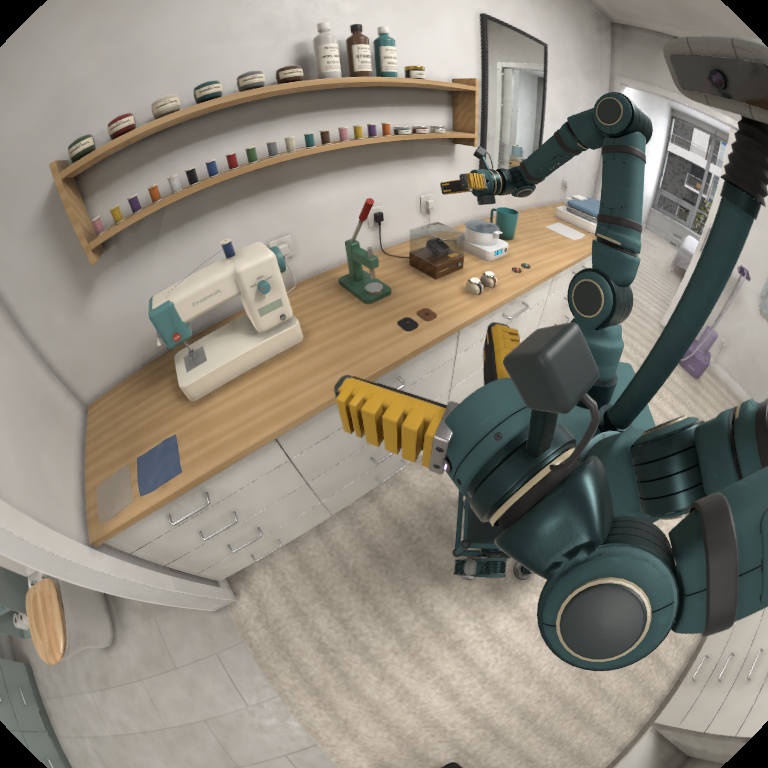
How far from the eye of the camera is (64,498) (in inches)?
18.51

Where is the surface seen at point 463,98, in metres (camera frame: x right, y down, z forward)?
(0.328, -1.177, 0.850)

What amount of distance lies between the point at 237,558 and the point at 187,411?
0.695 m

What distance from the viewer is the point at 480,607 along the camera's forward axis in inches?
40.87

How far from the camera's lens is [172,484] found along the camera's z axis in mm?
594

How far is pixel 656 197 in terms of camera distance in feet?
11.756

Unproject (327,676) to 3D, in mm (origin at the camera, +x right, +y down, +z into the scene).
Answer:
(-238, 1233, 865)

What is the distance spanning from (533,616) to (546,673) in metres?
0.307

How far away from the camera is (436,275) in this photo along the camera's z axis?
1039mm

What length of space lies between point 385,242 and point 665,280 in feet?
13.579

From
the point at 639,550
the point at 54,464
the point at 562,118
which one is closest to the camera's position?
the point at 639,550

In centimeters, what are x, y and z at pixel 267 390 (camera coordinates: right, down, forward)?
(-30.5, 1.7, 76.7)

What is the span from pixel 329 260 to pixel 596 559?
122.3cm

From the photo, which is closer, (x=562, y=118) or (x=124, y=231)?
(x=124, y=231)

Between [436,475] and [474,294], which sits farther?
[436,475]

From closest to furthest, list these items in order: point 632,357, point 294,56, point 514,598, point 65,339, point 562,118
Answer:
point 294,56
point 65,339
point 514,598
point 562,118
point 632,357

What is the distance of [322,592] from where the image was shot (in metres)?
1.128

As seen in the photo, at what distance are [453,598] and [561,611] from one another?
130.8 cm

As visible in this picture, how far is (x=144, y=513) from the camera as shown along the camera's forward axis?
0.552 metres

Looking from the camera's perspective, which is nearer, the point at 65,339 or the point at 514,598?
the point at 65,339

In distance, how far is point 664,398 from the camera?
161.8cm

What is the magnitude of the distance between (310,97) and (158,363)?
103.3 centimetres

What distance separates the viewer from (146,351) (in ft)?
2.835
